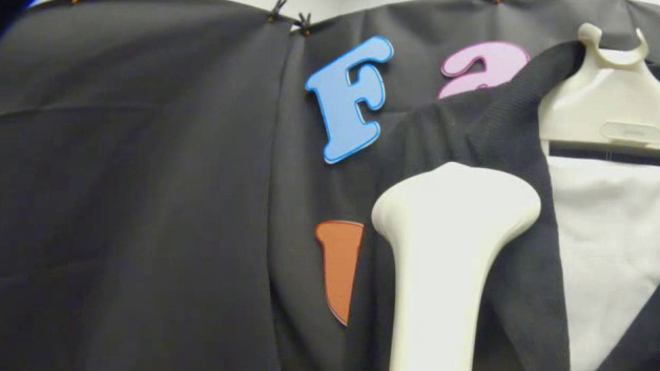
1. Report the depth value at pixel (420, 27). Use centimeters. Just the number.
76.5
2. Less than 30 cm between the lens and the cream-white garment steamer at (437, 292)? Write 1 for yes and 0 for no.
1
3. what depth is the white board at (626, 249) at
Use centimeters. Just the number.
14.3
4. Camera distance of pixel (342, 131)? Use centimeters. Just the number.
81.3
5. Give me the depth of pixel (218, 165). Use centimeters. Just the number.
79.6
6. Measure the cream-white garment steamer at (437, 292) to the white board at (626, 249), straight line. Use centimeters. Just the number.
13.9
